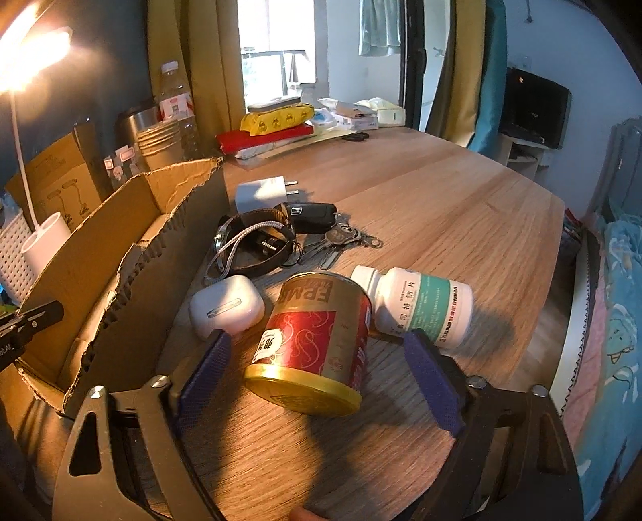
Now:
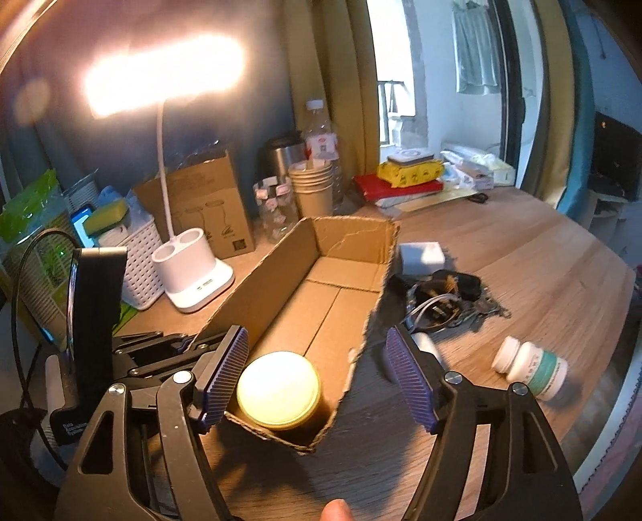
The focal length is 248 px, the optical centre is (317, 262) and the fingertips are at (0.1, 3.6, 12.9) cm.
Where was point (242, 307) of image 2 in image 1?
[63, 277]
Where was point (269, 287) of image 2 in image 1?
[93, 251]
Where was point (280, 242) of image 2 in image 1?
[105, 203]
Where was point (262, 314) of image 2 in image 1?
[89, 283]
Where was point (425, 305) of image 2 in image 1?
[237, 239]
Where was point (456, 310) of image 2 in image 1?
[288, 241]
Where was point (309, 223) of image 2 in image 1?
[143, 180]
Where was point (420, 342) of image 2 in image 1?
[231, 286]
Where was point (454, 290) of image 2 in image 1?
[285, 218]
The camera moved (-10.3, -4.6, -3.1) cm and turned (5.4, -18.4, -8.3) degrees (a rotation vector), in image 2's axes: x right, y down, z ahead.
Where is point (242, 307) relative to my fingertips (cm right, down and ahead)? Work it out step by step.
Same point in image 1: (63, 277)
Lens distortion: too large to triangulate
Depth ≈ 23.3 cm
Right of the camera ≈ -7.4 cm
Down from the camera ≈ 4.5 cm
From the fingertips = (right, down, depth) - fingertips = (-7.4, 4.5, 23.3) - (0.1, 3.6, 12.9) = (-7.5, 0.9, 10.4) cm
Is that point where the fingertips would close? no
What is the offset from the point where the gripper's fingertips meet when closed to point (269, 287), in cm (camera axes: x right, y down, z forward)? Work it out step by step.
Same point in image 1: (93, 251)
Lens distortion: too large to triangulate
Depth ≈ 27.0 cm
Right of the camera ≈ -5.4 cm
Down from the camera ≈ 2.8 cm
From the fingertips = (right, down, depth) - fingertips = (-5.4, 2.8, 27.0) - (0.1, 3.6, 12.9) = (-5.5, -0.8, 14.1) cm
Is that point where the fingertips would close? no
